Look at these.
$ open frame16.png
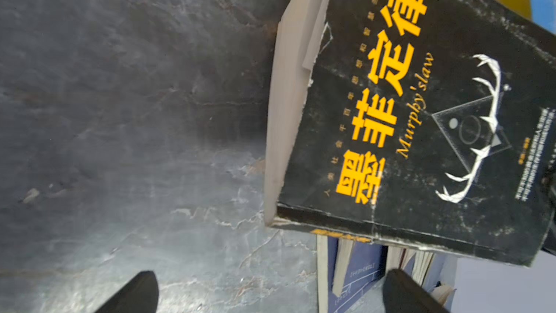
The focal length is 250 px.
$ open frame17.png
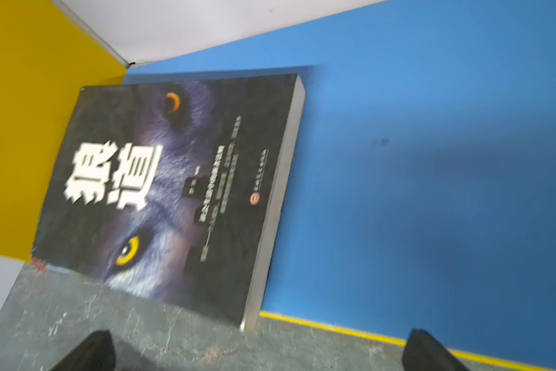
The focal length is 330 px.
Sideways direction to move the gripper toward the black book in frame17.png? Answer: left
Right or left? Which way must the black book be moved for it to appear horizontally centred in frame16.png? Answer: left
